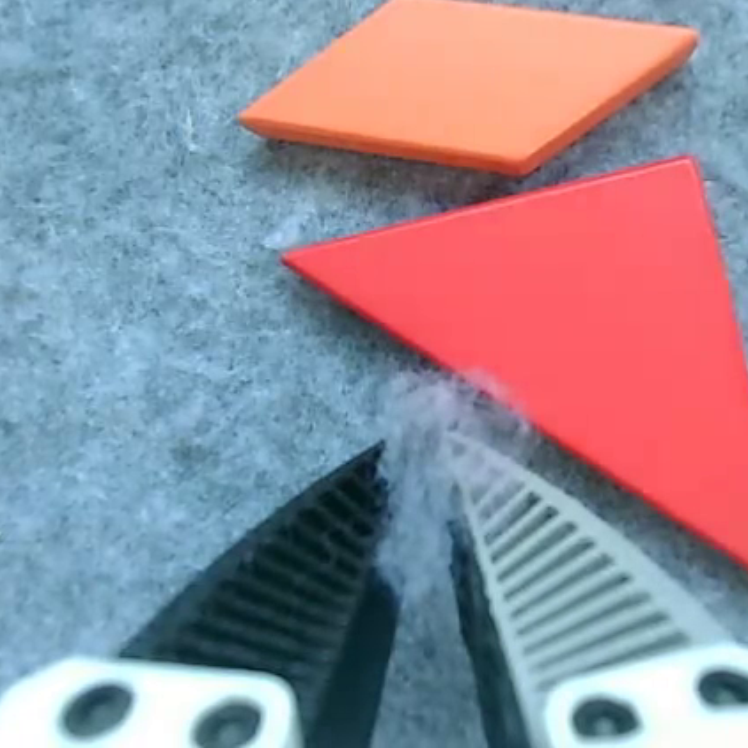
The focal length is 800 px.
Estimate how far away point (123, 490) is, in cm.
13.8
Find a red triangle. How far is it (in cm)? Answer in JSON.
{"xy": [589, 325], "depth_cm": 12.1}
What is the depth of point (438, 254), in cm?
12.5
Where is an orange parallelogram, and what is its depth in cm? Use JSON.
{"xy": [465, 75], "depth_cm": 12.6}
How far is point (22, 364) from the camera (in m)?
0.143
